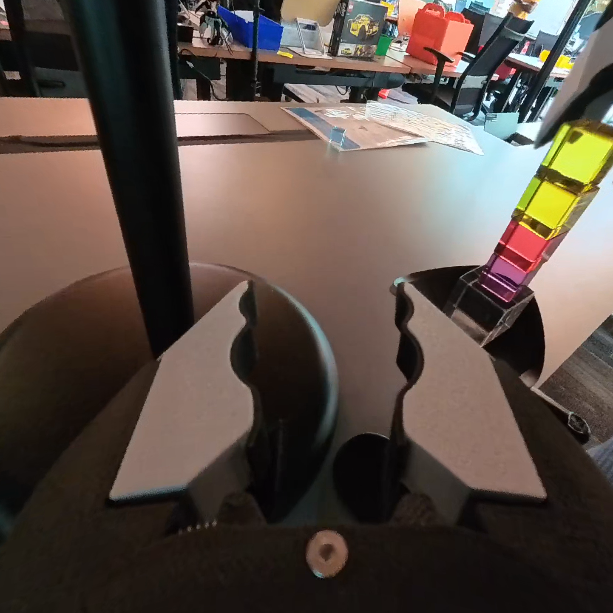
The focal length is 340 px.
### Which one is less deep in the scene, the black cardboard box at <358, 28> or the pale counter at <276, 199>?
pale counter

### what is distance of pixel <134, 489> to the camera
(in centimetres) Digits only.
6.3

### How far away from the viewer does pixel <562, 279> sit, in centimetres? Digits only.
47.6

